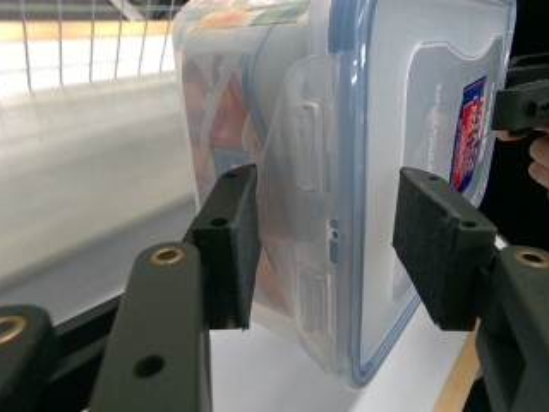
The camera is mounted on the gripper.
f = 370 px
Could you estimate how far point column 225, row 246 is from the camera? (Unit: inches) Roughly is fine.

Looks like 3in.

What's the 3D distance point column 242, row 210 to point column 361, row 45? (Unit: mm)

It comes to 52mm.

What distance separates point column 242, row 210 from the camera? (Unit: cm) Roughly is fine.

Looks like 9cm.

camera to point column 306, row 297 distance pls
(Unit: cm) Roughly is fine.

About 14cm from the camera.

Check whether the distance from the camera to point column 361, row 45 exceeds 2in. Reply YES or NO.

YES

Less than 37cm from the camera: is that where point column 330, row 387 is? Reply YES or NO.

YES

